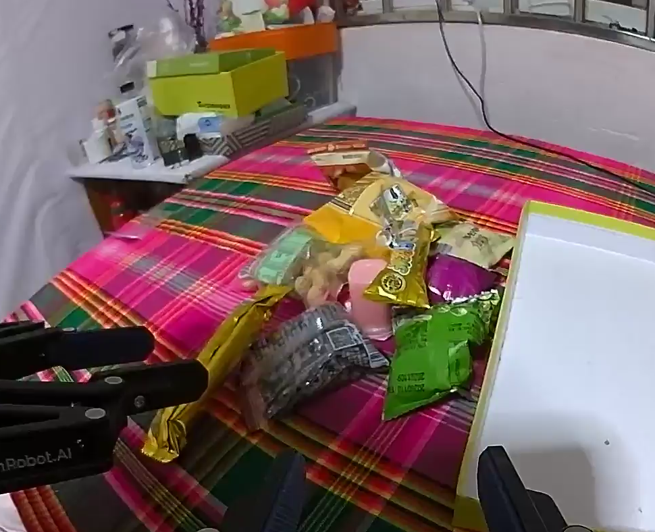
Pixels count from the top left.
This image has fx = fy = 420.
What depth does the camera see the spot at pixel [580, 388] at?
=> 19.7 centimetres
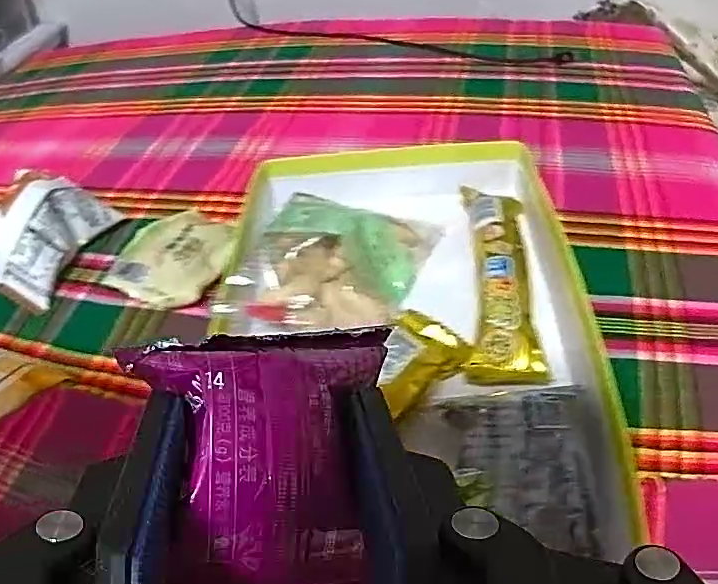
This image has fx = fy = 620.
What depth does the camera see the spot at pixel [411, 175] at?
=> 34.3 centimetres
